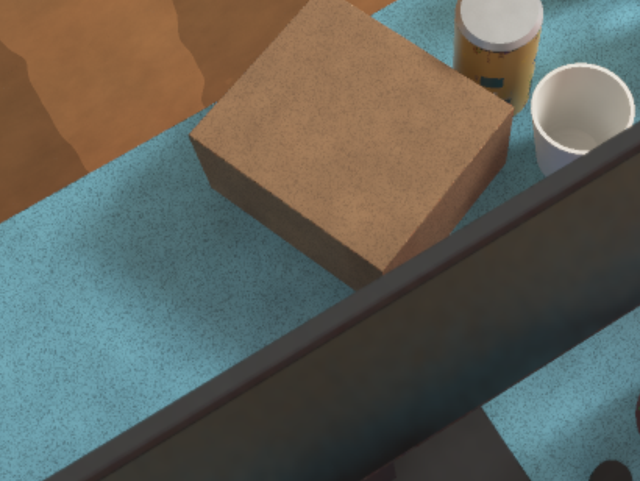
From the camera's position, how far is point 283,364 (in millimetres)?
401

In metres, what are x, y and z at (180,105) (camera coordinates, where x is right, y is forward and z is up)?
(-0.157, 1.250, 0.152)

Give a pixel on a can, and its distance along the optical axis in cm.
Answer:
(498, 36), 80.9 cm

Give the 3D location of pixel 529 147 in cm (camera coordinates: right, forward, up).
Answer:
(17.4, 90.7, 7.7)

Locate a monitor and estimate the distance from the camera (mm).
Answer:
[381,397], 526 mm

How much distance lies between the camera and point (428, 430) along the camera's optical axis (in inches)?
26.13

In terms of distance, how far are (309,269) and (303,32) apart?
187 mm

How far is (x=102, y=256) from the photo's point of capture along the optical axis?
2.973 feet

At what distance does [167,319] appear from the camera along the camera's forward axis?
88.1 cm

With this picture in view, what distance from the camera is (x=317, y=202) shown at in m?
0.800

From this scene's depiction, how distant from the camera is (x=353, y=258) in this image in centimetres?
79.8

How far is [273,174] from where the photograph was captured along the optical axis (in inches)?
31.94

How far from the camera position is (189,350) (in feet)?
2.855

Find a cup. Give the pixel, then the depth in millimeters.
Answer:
[578,113], 887 millimeters

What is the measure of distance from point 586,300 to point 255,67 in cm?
35.4
